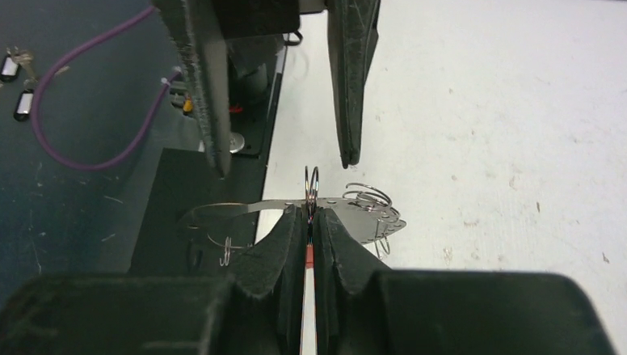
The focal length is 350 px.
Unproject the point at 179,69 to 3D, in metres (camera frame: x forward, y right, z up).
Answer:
(0.492, -0.189, 0.152)

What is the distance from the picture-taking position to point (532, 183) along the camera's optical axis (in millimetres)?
451

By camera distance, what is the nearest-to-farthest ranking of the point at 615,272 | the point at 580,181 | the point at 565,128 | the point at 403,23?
1. the point at 615,272
2. the point at 580,181
3. the point at 565,128
4. the point at 403,23

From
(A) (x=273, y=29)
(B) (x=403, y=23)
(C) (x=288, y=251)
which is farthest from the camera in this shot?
(B) (x=403, y=23)

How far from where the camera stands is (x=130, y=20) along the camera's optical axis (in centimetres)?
52.2

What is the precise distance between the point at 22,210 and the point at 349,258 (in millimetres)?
477

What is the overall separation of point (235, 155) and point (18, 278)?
269mm

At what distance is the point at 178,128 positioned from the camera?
1.509ft

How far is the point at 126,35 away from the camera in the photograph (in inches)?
20.35

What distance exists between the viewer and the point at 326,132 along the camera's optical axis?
1.535 ft

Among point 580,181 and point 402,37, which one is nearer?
point 580,181

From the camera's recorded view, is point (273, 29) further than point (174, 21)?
Yes

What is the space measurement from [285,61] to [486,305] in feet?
1.692

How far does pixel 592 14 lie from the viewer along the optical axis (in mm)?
575

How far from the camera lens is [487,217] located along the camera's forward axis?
430 millimetres

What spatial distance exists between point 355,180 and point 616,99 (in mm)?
421

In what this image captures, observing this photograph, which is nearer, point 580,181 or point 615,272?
point 615,272

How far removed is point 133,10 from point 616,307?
0.759m

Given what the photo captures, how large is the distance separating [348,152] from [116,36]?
0.530m

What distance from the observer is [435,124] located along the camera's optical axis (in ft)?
1.575

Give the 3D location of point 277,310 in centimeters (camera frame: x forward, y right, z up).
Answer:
(6.9, -0.7, -2.6)

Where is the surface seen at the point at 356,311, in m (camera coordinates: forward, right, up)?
(0.047, 0.006, -0.018)

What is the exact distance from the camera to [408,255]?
40.9 cm
